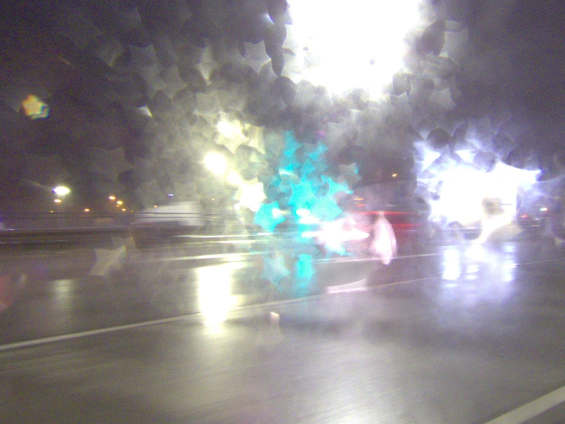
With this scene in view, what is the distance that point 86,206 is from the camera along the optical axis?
14063 millimetres

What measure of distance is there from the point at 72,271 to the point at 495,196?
47.2 metres

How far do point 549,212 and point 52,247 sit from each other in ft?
115

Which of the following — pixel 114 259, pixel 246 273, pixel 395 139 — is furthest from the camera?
pixel 395 139

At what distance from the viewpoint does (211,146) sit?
14.2 meters

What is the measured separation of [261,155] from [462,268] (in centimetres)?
845

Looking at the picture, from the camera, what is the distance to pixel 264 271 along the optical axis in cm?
815

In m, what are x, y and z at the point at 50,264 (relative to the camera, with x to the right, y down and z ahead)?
(-5.92, 1.29, 9.61)

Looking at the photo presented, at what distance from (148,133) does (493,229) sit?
757 inches

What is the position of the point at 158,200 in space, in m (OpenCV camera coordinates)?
(-5.76, -0.51, 17.11)

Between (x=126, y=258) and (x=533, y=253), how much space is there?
1283 centimetres

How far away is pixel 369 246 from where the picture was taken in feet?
39.2

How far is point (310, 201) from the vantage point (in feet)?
102

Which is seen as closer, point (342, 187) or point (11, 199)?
point (11, 199)

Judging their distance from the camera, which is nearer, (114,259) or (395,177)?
(114,259)

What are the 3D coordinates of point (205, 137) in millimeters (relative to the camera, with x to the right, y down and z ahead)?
(-2765, -2607, 13245)

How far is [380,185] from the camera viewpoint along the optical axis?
38052mm

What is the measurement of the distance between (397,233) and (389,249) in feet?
2.05

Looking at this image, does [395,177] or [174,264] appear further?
[395,177]

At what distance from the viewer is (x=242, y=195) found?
147 feet

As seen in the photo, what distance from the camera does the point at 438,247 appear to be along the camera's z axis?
1344 centimetres

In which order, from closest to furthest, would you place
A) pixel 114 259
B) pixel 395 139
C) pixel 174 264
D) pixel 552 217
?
pixel 174 264 → pixel 114 259 → pixel 395 139 → pixel 552 217

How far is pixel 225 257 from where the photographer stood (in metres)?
10.6
